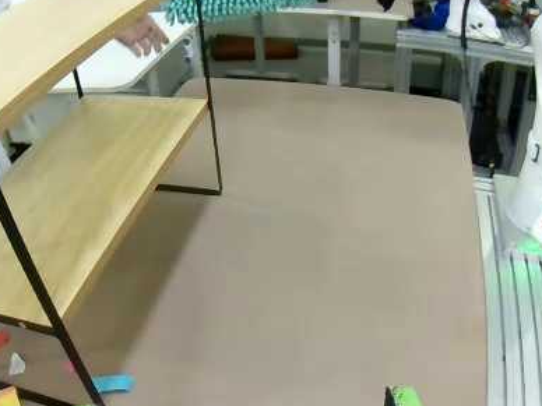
Query: Who's farther from the camera here, point (503, 352) or point (479, 23)?
Result: point (479, 23)
Query: Who's farther from the camera here, point (521, 401) or point (403, 177)?
Result: point (403, 177)
Query: Who's farther from the camera here, point (256, 222) or point (521, 81)?
Result: point (521, 81)
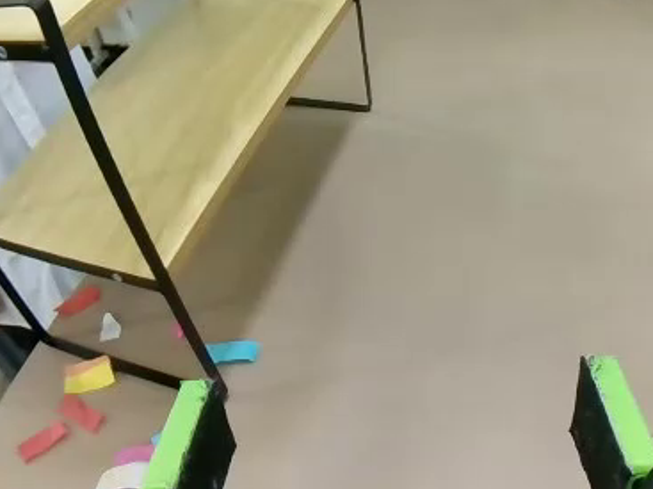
Query: Who's farther from the camera here, the shelf @ (175, 89) or point (636, 56)?
Result: point (636, 56)
